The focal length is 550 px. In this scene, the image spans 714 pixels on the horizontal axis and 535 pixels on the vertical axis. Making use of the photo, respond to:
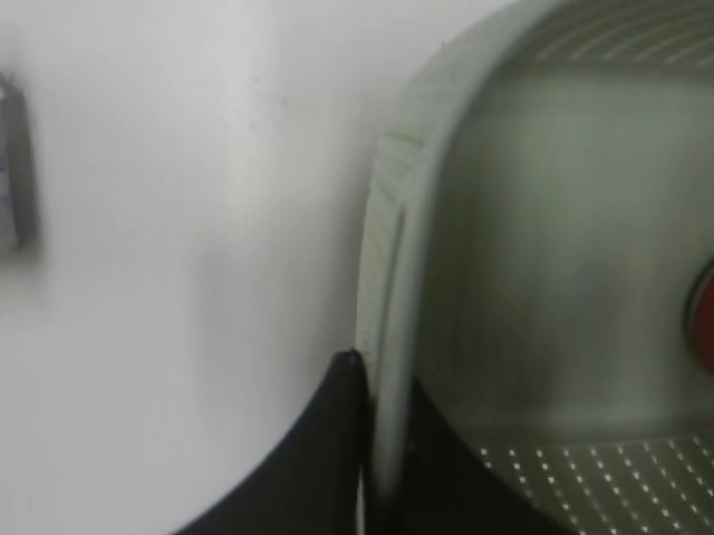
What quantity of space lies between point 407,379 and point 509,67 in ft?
0.356

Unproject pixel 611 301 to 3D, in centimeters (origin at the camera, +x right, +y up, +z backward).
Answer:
(8.8, -1.7, -19.3)

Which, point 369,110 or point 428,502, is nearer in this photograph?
point 428,502

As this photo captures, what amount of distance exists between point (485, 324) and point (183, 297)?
0.353 feet

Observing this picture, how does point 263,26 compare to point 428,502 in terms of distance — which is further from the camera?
point 263,26

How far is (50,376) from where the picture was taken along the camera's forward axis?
0.202 metres

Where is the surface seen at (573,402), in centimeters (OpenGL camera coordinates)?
(7.7, -5.5, -20.0)

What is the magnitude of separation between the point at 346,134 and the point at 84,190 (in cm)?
9.1

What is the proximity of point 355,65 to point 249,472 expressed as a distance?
159mm

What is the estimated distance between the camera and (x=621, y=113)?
17.6cm

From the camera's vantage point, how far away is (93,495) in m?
0.215

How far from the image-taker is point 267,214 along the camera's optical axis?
19.4 cm

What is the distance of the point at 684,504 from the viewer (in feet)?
0.608

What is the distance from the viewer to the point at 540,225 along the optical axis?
7.13 inches

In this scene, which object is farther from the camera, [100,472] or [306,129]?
[100,472]

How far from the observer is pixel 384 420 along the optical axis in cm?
9.2

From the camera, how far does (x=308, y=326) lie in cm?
20.5

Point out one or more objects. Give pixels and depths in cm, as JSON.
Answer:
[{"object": "basket", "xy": [385, 369], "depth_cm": 10.7}]
